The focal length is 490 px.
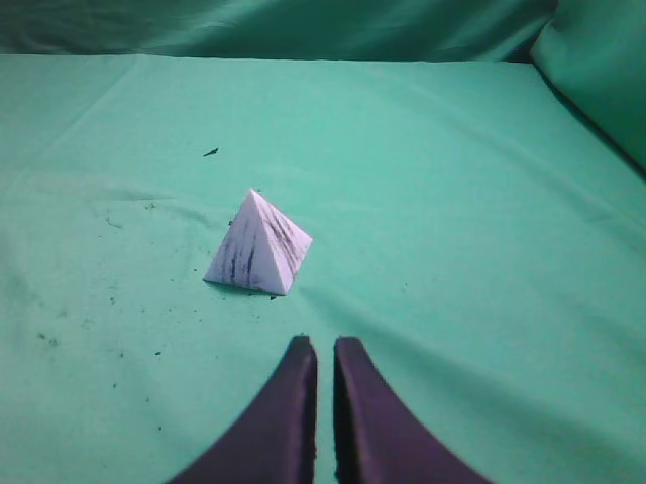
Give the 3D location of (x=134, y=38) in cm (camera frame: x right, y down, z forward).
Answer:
(-26.5, -25.7, 69.4)

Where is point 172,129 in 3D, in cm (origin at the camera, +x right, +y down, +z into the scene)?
(-15.4, -9.5, 49.9)

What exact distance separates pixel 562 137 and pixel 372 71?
243mm

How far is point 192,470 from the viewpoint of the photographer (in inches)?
2.60

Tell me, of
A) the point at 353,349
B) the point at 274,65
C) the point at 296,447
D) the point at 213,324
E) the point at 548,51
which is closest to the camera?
the point at 296,447

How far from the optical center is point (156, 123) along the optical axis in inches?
20.08

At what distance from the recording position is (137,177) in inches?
16.86

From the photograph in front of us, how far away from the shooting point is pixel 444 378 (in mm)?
263

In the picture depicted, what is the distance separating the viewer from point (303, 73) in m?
0.608

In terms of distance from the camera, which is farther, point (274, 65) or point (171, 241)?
point (274, 65)

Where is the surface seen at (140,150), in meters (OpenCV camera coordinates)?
(-0.173, -0.069, 0.467)

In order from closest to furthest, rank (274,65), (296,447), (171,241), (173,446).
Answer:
(296,447) → (173,446) → (171,241) → (274,65)

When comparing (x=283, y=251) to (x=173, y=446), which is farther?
(x=283, y=251)

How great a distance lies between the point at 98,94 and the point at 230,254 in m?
0.366

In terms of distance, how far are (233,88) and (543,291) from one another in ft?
1.358

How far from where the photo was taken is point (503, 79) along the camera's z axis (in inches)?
22.51

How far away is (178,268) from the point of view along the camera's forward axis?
1.105 feet

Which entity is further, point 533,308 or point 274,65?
point 274,65

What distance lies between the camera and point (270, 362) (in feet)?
0.904

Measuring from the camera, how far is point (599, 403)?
0.812 ft

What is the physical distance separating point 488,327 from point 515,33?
0.460 m

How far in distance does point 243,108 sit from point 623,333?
15.97 inches

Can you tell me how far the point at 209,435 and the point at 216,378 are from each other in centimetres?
3.2
